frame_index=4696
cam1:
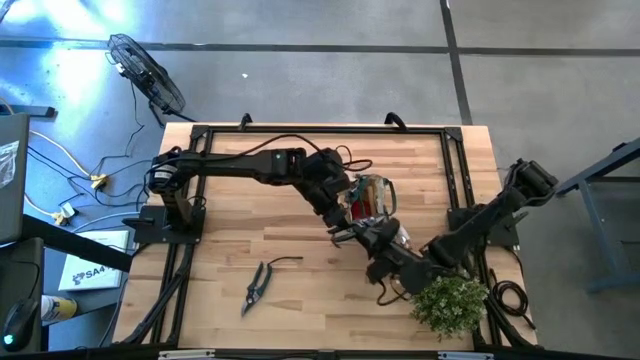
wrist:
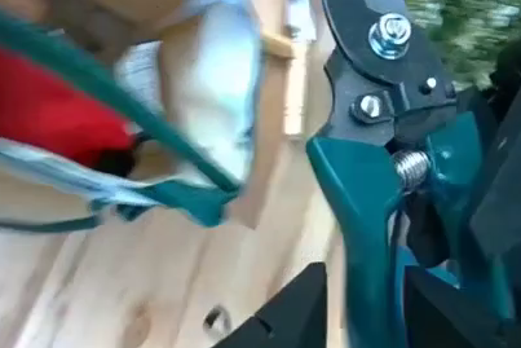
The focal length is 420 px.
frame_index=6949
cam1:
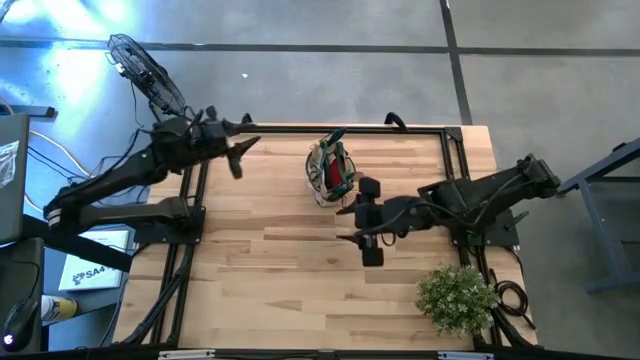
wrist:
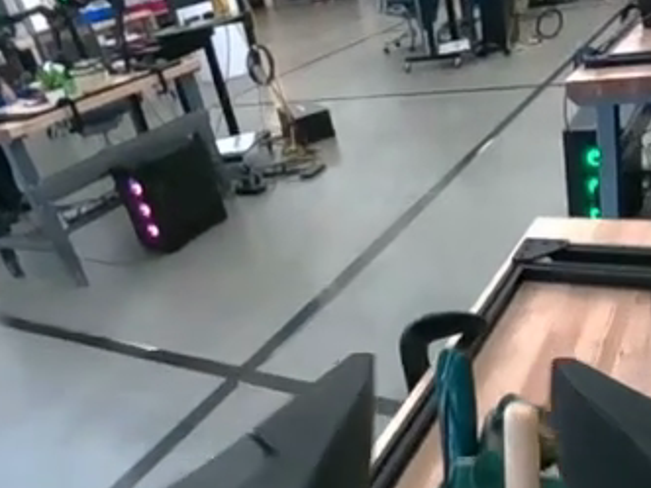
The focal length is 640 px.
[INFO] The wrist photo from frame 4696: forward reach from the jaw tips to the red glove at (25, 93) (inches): 3
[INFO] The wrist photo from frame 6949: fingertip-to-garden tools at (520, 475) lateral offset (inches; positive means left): -2
